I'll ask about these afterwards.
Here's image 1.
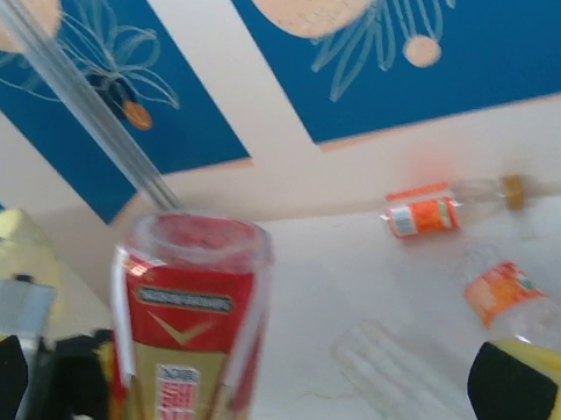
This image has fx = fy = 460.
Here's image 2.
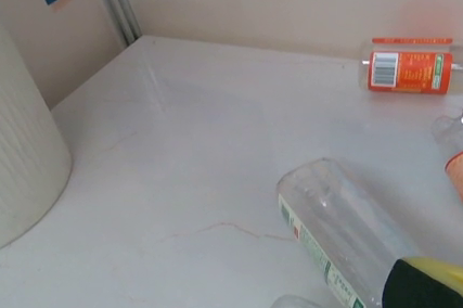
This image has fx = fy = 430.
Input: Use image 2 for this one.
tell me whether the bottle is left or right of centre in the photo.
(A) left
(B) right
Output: B
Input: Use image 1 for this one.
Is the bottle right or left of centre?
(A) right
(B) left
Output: B
